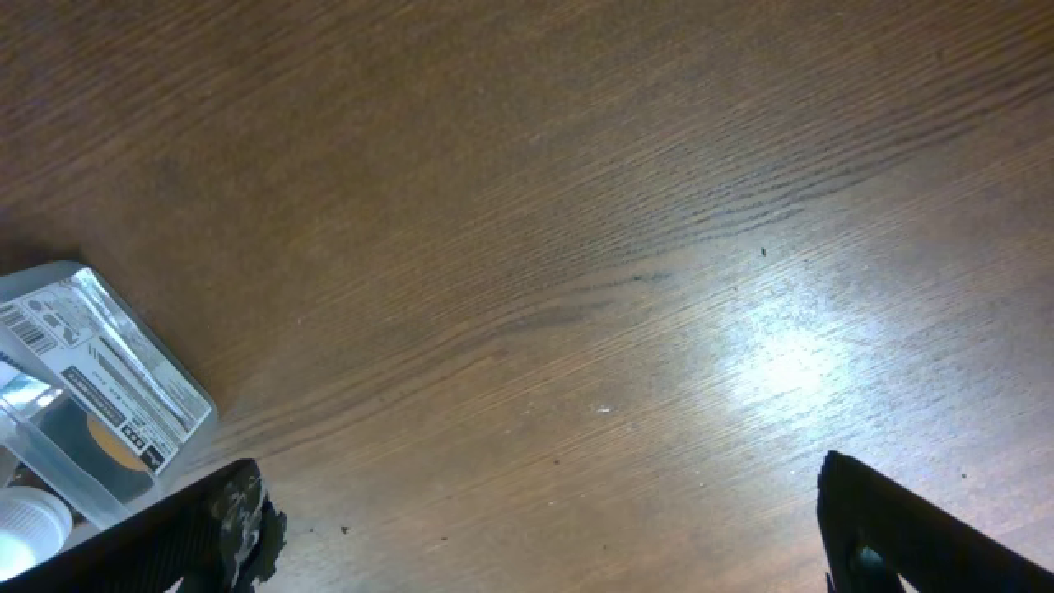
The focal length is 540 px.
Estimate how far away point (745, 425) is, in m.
0.322
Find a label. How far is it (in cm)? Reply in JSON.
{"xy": [63, 320], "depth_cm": 22.7}
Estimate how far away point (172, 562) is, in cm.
6.7
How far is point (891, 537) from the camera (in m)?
0.073
